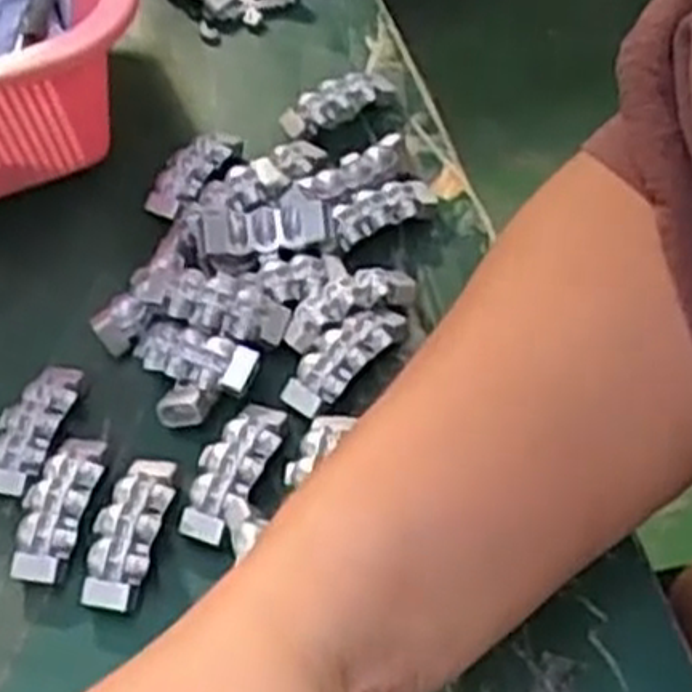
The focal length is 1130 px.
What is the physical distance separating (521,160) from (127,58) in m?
1.09

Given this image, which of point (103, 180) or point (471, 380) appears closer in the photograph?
point (471, 380)

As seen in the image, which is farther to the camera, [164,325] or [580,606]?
[164,325]

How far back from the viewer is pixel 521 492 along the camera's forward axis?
0.915 ft

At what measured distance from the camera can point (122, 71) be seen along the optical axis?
49.5 cm

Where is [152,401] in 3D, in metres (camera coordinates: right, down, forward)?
(-0.065, 0.018, 0.384)

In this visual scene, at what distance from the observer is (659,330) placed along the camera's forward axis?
30.3 cm

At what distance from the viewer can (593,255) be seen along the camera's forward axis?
1.022 feet

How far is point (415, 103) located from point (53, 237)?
15.8 cm

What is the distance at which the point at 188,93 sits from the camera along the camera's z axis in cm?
48.9

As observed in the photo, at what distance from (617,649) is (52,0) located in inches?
14.45

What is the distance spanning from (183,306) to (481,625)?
0.16 m

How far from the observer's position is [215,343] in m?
0.37

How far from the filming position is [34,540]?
0.35 m

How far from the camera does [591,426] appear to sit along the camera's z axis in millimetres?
287

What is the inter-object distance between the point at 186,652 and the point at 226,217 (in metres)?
0.20

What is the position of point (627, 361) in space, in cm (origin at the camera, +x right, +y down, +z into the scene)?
(7.4, 0.4, 29.7)

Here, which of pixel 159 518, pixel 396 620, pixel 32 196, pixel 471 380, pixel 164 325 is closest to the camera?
pixel 396 620

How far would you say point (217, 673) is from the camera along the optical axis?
0.23 metres

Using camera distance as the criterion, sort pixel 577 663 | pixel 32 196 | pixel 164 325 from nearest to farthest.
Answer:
pixel 577 663
pixel 164 325
pixel 32 196

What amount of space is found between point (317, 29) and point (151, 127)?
89 mm

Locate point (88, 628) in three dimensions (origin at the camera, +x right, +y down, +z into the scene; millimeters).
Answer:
(-75, 82, 339)
